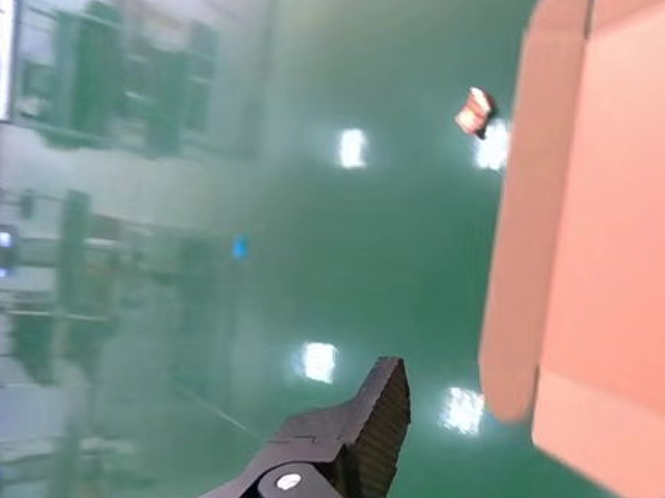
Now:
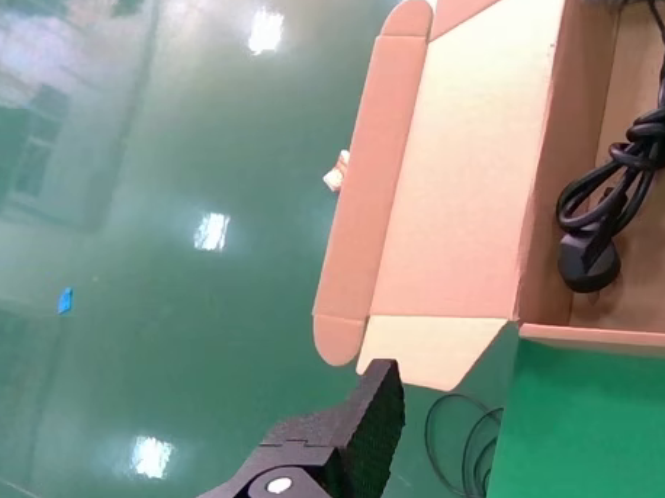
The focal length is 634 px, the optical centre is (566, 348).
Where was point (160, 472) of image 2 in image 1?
hidden
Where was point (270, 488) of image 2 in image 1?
on the gripper
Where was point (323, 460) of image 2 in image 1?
on the gripper
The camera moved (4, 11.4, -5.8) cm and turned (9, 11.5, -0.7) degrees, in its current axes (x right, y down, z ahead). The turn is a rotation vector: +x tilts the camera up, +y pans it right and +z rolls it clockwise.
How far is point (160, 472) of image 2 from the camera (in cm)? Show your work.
In image 1: hidden, so can't triangulate
Depth ≈ 56.0 cm
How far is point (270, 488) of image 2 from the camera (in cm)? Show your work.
In image 1: it moves with the camera, so can't triangulate
Depth ≈ 10.4 cm
